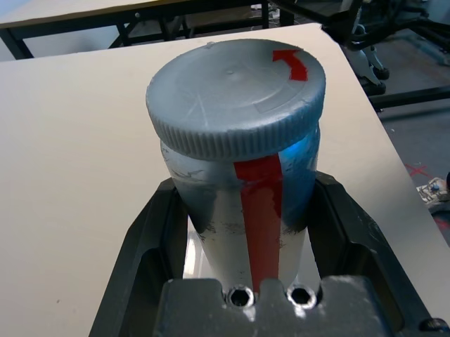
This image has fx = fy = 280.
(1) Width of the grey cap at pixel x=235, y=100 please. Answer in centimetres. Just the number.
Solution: 5
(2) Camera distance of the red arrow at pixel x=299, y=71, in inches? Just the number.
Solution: 3
